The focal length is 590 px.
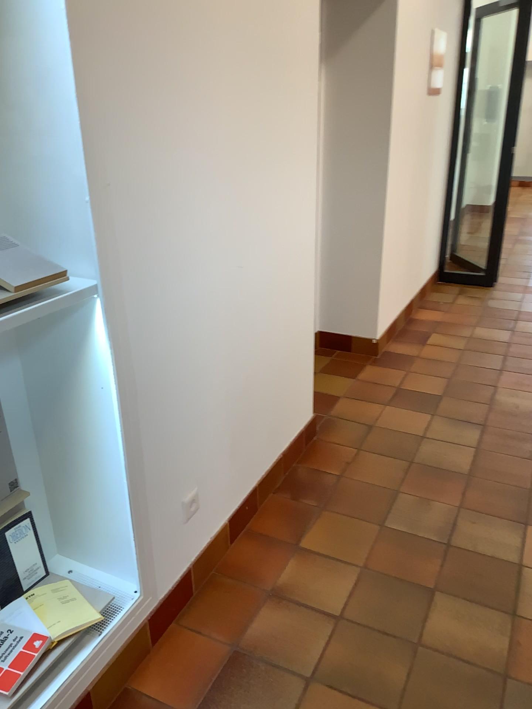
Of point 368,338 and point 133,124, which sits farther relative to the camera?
point 368,338

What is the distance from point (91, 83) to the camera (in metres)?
1.26

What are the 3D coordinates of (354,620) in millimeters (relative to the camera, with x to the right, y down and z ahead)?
(287, 876, 1887)

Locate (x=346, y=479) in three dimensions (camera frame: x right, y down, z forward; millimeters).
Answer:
(360, 585, 2604)

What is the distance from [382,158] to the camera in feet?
11.2

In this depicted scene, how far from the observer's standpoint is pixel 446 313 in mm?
4691

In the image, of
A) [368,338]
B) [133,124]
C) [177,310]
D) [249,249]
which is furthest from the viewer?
[368,338]

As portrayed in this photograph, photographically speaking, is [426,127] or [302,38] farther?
[426,127]

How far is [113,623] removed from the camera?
5.37 feet

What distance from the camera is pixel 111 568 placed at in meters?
1.83

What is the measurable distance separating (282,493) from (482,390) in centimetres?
150

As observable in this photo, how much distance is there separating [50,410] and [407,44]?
3.27 m

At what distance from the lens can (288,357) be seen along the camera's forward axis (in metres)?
2.50

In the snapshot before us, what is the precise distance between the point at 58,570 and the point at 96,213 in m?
1.19

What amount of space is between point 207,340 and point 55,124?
0.78 m

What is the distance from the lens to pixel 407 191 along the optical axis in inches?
159

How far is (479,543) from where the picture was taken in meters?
2.22

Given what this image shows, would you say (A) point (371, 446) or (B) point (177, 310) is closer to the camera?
(B) point (177, 310)

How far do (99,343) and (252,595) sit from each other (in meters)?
1.06

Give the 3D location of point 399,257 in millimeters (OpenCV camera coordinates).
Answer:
(941, -626, 4137)

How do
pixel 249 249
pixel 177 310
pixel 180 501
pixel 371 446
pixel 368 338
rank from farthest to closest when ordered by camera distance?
pixel 368 338
pixel 371 446
pixel 249 249
pixel 180 501
pixel 177 310

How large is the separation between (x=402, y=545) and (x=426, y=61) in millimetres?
3106

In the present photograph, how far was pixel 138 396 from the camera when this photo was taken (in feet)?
5.23
